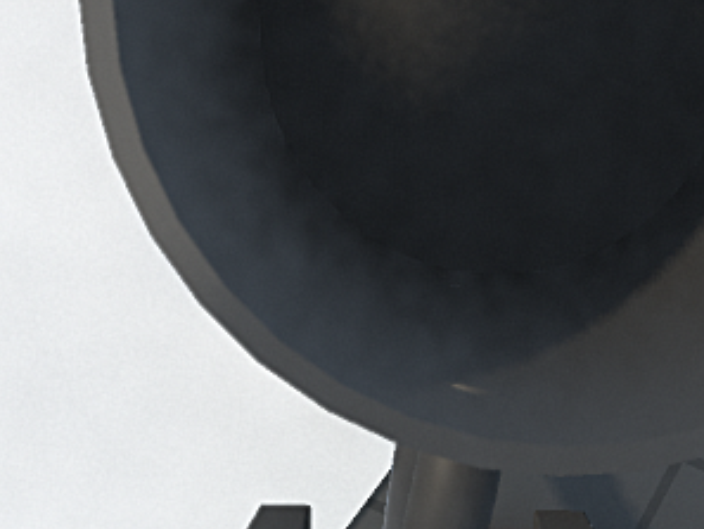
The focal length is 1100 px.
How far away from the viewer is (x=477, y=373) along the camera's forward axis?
0.13 metres

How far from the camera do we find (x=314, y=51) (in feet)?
0.64

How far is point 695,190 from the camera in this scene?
0.608ft

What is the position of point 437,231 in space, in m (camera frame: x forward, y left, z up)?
(0.199, -0.016, 0.006)

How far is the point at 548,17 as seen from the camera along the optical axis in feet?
0.63

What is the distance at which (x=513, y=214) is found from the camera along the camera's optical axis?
0.20 m

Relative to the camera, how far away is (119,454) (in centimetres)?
21.4

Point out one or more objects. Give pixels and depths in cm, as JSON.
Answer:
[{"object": "mug", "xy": [574, 138], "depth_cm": 19.5}]

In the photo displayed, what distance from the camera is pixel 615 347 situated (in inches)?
5.42

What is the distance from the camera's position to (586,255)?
7.82 inches

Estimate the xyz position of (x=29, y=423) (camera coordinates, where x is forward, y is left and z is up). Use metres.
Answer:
(0.214, 0.062, -0.031)
